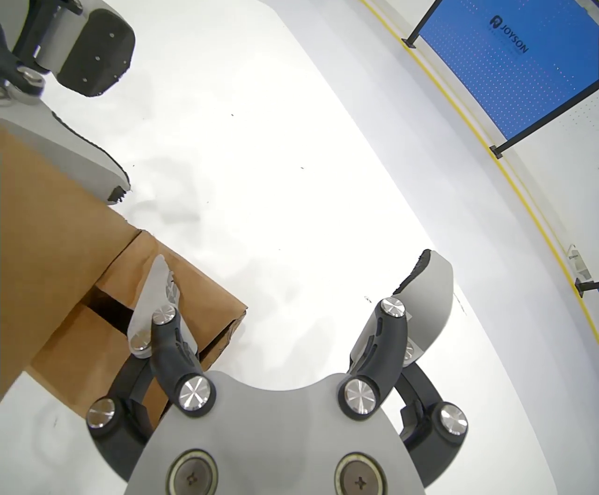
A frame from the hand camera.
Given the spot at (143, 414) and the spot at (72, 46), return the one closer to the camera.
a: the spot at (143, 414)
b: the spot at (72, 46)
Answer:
a
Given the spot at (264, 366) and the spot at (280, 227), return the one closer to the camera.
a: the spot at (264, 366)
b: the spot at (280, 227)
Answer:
a
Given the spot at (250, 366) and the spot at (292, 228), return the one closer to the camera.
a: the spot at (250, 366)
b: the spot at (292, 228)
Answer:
a
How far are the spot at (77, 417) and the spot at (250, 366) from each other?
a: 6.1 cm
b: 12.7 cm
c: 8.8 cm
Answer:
b
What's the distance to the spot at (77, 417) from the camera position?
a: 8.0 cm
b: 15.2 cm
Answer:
b
